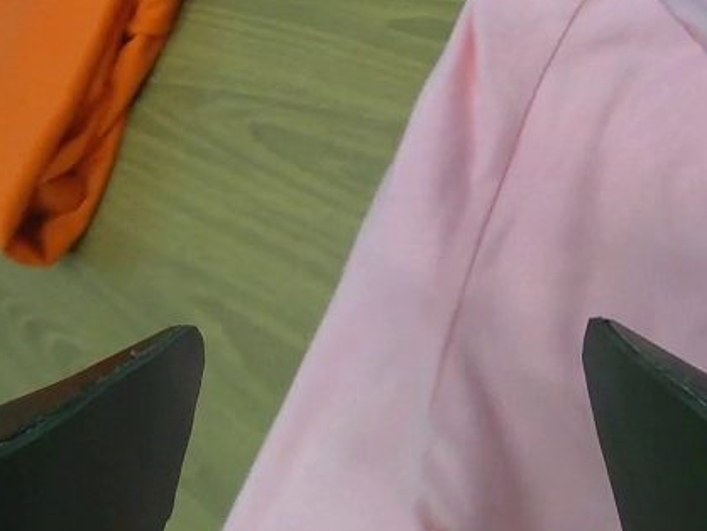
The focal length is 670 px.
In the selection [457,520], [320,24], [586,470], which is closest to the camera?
[586,470]

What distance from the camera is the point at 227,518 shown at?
1.025 ft

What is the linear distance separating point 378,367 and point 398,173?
3.18 inches

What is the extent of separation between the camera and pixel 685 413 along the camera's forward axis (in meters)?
0.091

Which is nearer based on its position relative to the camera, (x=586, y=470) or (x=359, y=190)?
(x=586, y=470)

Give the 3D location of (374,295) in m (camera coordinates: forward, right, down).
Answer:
(0.279, 0.009, 0.012)

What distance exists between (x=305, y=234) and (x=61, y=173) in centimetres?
17.3

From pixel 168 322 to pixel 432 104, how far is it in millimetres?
181

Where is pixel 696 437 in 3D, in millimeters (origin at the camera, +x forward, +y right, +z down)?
(87, 47, 23)

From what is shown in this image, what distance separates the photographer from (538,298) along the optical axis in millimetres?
234

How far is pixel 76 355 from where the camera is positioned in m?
0.403

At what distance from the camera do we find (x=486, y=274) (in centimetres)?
24.8

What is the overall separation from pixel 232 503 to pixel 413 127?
0.613 ft

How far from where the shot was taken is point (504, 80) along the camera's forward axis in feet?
0.833

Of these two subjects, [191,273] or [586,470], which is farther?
[191,273]

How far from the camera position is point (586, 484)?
215 millimetres

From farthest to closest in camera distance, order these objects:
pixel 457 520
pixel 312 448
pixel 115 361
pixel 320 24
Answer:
pixel 320 24
pixel 312 448
pixel 457 520
pixel 115 361

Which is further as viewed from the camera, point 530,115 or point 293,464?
point 293,464

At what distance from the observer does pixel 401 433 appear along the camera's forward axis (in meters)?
0.262

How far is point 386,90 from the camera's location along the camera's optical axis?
29.0 cm

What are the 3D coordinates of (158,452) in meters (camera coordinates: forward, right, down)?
(0.127, -0.035, 0.034)

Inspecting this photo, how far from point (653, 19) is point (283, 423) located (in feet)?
0.721

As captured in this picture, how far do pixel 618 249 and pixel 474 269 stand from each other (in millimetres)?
55
